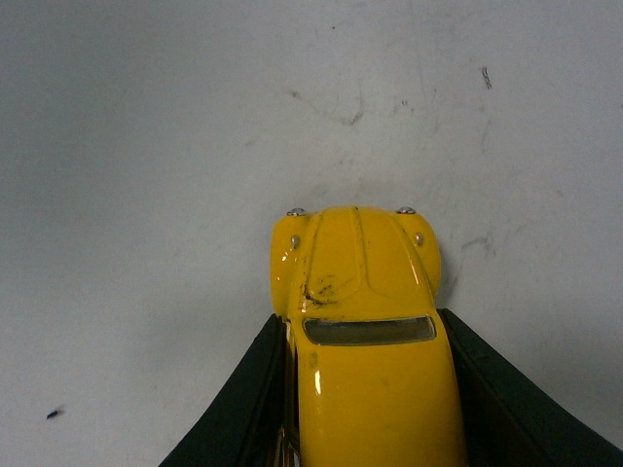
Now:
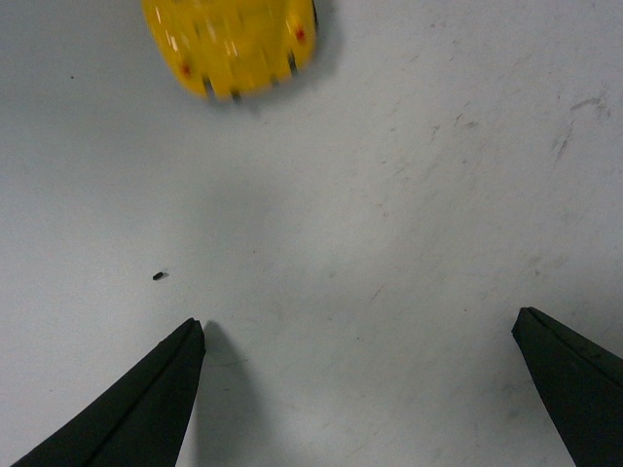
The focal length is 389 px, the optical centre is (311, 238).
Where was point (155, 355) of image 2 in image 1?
on the gripper
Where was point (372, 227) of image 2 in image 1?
hidden
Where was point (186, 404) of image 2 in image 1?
on the gripper
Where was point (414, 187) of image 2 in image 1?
hidden
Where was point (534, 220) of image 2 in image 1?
hidden
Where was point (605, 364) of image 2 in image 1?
on the gripper
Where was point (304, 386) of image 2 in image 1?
out of view
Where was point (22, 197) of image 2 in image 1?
out of view
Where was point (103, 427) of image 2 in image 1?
on the gripper
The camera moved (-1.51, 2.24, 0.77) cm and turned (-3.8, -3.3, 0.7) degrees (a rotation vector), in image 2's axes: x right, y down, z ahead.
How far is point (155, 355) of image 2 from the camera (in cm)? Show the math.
Match in image 1: it moves with the camera, so can't triangulate
Estimated depth ≈ 8.5 cm
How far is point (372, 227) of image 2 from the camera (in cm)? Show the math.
Match in image 1: hidden, so can't triangulate
Estimated depth ≈ 10.7 cm
